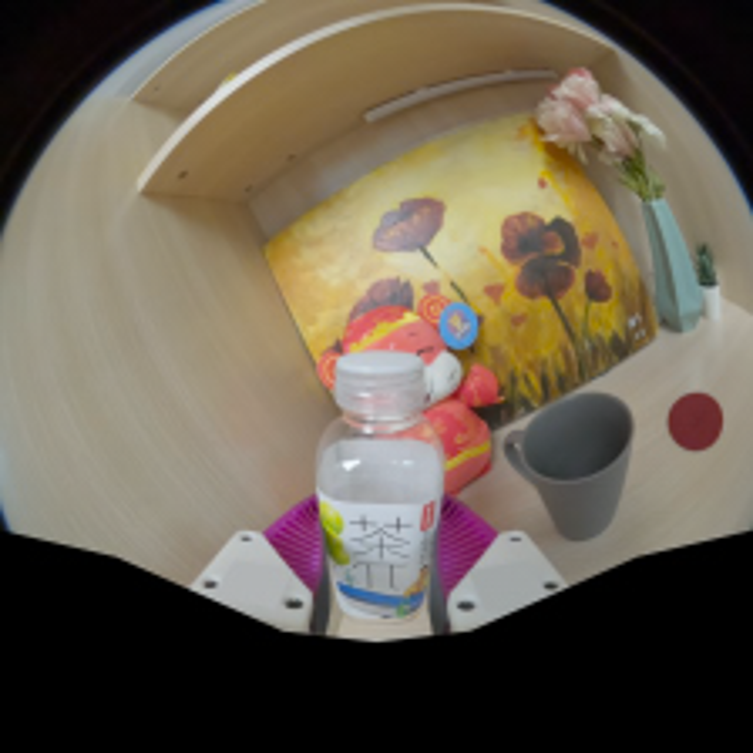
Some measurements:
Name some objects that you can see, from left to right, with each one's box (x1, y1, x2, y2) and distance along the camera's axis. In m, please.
poppy flower painting: [266, 114, 656, 420]; 0.320 m
red plush toy: [316, 289, 501, 494]; 0.316 m
gray mug: [504, 393, 635, 541]; 0.205 m

